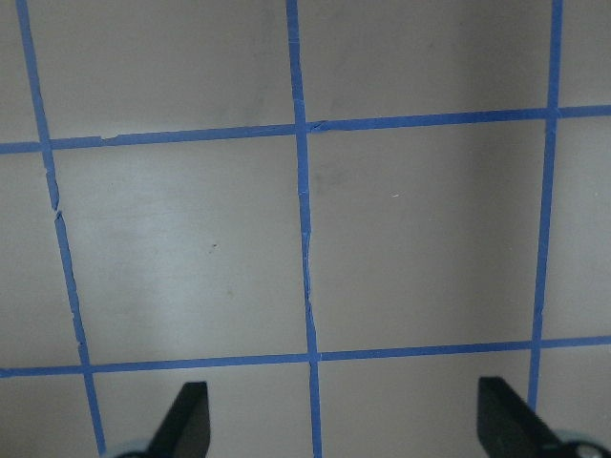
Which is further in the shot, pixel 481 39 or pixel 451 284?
pixel 451 284

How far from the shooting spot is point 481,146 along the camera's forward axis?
0.425m

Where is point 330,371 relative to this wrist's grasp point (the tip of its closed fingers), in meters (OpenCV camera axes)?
(0.014, 0.095, 0.320)

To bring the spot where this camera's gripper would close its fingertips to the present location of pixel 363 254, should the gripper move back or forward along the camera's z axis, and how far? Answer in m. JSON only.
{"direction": "forward", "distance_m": 0.289}

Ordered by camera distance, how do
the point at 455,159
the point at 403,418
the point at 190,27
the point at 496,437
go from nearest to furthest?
the point at 496,437 < the point at 190,27 < the point at 455,159 < the point at 403,418

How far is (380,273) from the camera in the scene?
45.5 cm

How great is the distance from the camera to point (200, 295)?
459 millimetres

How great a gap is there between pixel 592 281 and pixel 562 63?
220mm

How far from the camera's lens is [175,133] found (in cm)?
42.1

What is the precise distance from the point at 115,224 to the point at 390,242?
10.86 inches

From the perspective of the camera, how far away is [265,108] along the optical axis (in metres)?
0.416

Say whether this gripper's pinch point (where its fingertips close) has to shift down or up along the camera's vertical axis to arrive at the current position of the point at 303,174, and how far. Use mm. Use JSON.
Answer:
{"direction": "up", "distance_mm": 112}

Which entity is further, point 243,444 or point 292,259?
point 243,444

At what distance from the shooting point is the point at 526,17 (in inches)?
15.67

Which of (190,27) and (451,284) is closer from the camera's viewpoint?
(190,27)

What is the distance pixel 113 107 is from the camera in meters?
0.415

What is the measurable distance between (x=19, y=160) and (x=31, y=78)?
0.257ft

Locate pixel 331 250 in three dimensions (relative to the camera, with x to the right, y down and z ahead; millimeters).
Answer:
(25, 20, 449)

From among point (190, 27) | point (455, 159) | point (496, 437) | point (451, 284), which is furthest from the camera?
point (451, 284)

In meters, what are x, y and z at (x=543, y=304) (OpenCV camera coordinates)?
(0.247, 0.078, 0.463)

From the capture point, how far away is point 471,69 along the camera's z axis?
40.9 centimetres

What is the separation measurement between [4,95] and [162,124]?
0.148 m

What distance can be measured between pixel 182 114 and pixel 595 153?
1.300 feet

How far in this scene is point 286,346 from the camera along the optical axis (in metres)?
0.473

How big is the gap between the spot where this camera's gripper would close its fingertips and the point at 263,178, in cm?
29.7

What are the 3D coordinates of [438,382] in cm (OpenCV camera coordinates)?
(14.4, 16.6, 48.3)

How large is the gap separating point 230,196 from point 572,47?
34.6 cm
